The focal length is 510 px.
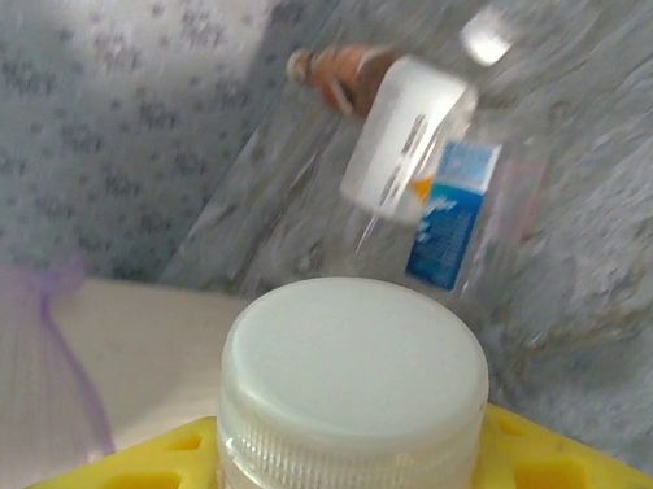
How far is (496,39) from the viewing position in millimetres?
339

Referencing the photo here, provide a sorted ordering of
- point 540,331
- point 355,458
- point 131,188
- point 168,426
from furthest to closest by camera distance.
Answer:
1. point 131,188
2. point 168,426
3. point 540,331
4. point 355,458

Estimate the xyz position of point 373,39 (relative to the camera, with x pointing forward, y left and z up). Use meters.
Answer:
(0.458, -0.042, 0.185)

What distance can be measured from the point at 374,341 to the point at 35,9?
0.507m

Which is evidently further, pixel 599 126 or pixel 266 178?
pixel 266 178

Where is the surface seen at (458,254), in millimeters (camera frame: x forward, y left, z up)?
(299, -78, -6)

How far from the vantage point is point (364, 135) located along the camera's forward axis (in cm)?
35.9

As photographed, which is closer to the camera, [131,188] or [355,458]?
[355,458]

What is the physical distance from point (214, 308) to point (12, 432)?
178mm

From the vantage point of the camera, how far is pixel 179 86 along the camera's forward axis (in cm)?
55.3

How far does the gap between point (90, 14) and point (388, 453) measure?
0.520 metres

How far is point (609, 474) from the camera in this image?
6.6 cm

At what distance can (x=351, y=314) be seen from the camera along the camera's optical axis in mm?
79

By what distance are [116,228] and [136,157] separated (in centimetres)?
13.0

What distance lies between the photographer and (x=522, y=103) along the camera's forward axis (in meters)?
0.337

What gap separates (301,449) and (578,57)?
33.0 centimetres

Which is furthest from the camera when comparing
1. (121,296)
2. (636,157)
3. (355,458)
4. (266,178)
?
(266,178)

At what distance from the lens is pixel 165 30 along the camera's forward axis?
1.635 ft

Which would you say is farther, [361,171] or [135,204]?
[135,204]

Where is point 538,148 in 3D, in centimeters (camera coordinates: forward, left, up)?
(32.4, -13.6, 6.2)

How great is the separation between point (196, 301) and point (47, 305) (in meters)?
0.125

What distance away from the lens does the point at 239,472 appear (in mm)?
67

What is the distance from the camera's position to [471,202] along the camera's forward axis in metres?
0.296
